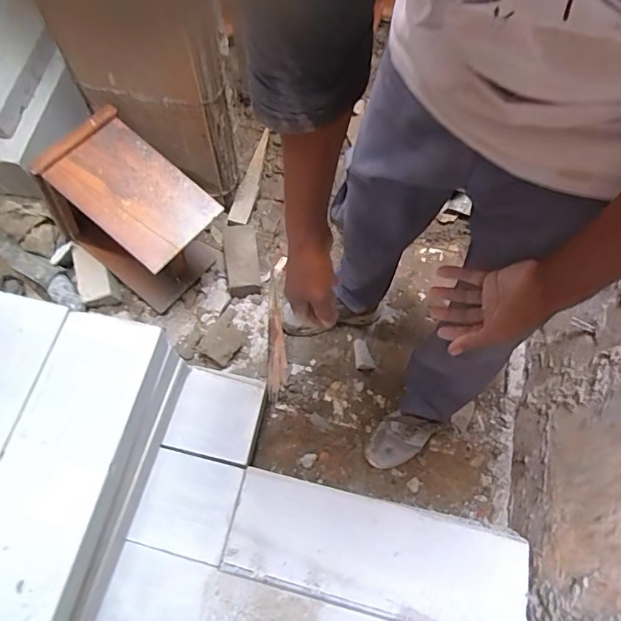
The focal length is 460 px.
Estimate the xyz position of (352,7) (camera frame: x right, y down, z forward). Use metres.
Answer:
(0.032, -0.241, 0.379)

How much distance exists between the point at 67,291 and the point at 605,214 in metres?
1.23

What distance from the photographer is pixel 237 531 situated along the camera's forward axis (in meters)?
0.92

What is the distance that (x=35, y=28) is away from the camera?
1.32m

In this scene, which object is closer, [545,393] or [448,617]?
[448,617]

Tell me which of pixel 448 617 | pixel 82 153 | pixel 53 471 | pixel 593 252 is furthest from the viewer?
pixel 82 153

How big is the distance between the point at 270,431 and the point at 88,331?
1.679 ft

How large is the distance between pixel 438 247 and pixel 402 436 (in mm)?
602

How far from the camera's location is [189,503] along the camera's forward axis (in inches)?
37.40

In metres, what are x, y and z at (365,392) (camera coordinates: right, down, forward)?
(0.139, 0.216, 1.202)

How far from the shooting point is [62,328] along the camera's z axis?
2.853 feet

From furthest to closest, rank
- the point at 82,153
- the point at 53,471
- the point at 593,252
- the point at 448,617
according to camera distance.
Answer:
the point at 82,153 > the point at 448,617 > the point at 53,471 > the point at 593,252

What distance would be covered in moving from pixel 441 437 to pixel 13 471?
0.93 m

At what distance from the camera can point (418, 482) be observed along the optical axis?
3.658 feet

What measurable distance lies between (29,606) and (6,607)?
34 mm

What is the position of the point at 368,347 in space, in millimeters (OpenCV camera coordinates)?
(149, 101, 1231)

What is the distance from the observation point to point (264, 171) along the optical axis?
1437 millimetres

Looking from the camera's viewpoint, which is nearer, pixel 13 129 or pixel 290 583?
pixel 290 583

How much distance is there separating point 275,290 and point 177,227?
0.35 metres

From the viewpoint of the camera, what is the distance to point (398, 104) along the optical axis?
2.034 feet

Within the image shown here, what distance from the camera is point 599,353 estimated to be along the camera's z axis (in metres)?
0.89

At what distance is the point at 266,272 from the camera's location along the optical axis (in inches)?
51.81

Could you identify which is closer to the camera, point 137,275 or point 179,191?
point 179,191
